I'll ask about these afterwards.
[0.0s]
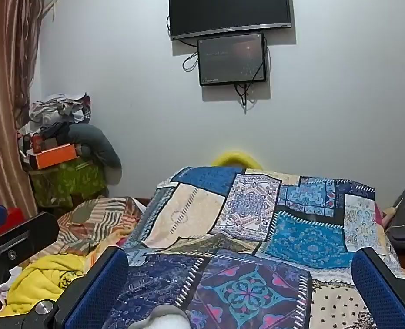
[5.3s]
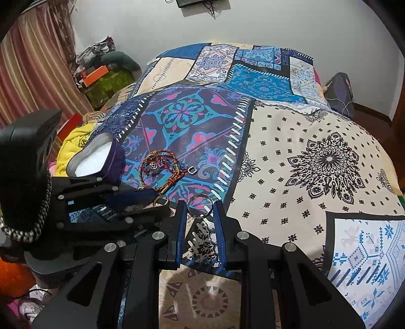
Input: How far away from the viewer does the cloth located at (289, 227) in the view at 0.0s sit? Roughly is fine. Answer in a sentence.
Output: The camera is separated from the cloth located at (289, 227) in the view at 0.0s by 0.7 meters.
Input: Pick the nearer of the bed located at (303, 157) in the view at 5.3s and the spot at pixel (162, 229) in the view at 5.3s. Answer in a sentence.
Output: Weighing the bed located at (303, 157) in the view at 5.3s against the spot at pixel (162, 229) in the view at 5.3s for camera distance, the nearer is the spot at pixel (162, 229) in the view at 5.3s.
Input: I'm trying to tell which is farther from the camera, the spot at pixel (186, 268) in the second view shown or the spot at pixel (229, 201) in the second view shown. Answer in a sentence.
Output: Looking at the spot at pixel (186, 268) in the second view shown and the spot at pixel (229, 201) in the second view shown, the one further back is the spot at pixel (229, 201) in the second view shown.
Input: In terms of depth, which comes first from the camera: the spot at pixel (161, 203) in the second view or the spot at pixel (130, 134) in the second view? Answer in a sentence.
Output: Of the two, the spot at pixel (161, 203) in the second view and the spot at pixel (130, 134) in the second view, the one nearest the camera is the spot at pixel (161, 203) in the second view.
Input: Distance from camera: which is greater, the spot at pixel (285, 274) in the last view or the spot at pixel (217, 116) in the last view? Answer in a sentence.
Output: As for the spot at pixel (285, 274) in the last view and the spot at pixel (217, 116) in the last view, the farther away is the spot at pixel (217, 116) in the last view.
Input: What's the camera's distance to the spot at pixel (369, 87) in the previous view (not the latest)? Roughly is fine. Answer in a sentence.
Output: Relative to the camera, the spot at pixel (369, 87) in the previous view (not the latest) sits at a depth of 1.3 meters.
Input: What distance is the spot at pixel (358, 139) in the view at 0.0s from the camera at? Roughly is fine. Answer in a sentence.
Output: The spot at pixel (358, 139) in the view at 0.0s appears at a camera distance of 1.4 meters.
